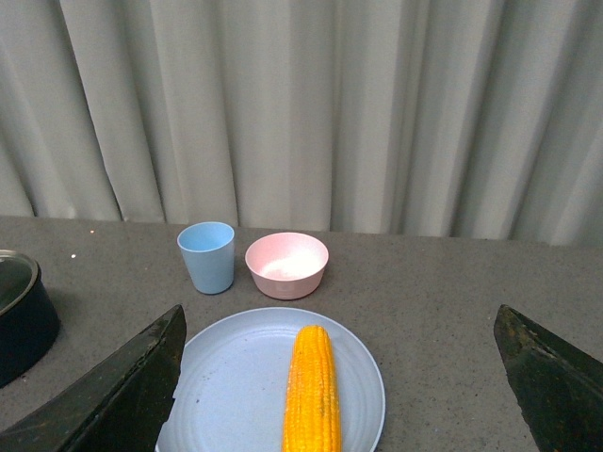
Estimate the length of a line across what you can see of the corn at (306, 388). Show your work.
Physical size: about 4.7 cm
Endpoints: (287, 388), (336, 388)
Size in pixels = 336 - 287 = 49 px
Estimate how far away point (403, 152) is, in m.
0.638
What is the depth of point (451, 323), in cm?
48.6
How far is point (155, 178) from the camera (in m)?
0.685
